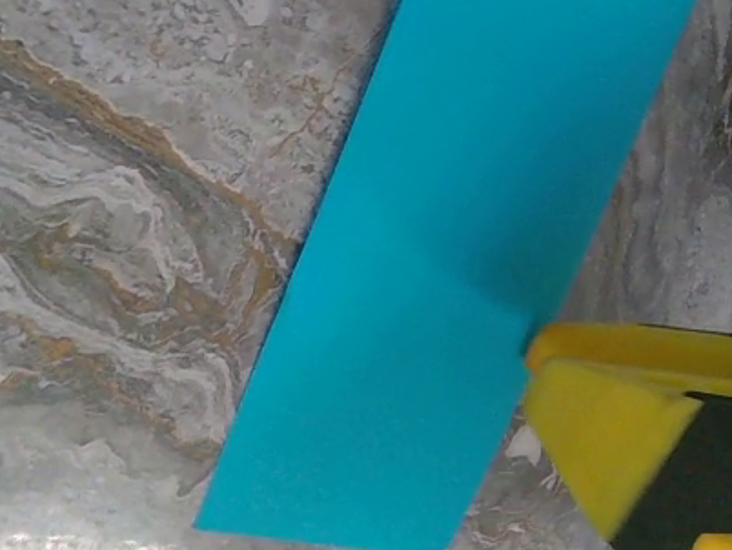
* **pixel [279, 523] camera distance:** 19.5 centimetres
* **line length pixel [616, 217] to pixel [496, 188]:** 6.9 centimetres
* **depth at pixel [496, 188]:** 20.7 centimetres
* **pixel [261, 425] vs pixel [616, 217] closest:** pixel [261, 425]
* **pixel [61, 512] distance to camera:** 15.4 centimetres
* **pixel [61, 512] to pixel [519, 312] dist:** 14.1 centimetres
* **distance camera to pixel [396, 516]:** 22.3 centimetres
